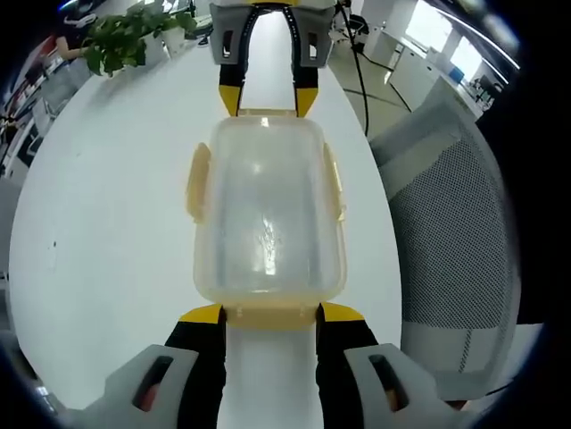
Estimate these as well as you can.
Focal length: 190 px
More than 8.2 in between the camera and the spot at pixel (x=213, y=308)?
No.
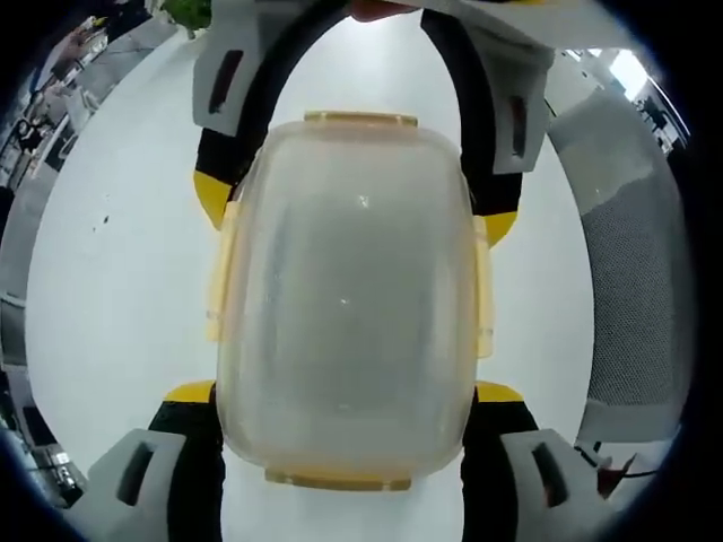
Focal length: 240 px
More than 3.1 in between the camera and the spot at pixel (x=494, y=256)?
Yes.
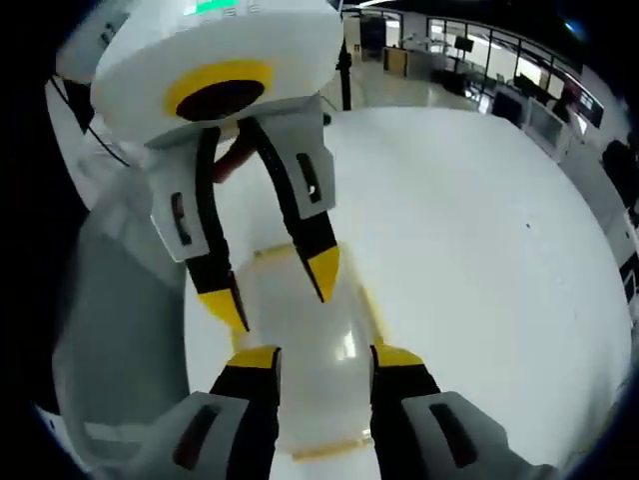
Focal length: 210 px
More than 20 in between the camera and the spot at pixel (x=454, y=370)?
No.
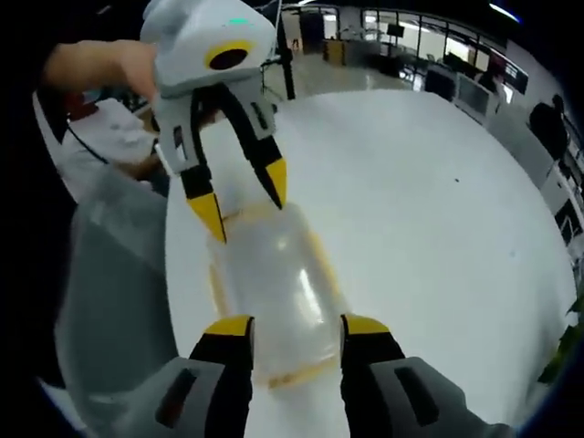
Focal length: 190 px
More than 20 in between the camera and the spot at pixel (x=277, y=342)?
No.
